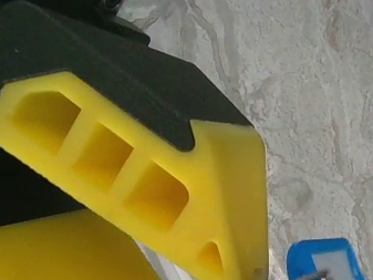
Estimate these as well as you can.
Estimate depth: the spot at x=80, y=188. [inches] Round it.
3 in
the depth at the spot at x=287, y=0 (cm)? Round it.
39 cm
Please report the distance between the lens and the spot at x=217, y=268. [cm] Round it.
8 cm
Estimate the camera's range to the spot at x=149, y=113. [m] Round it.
0.08 m
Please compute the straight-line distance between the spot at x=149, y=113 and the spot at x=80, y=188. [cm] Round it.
2 cm
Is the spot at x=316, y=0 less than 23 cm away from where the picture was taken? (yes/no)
no
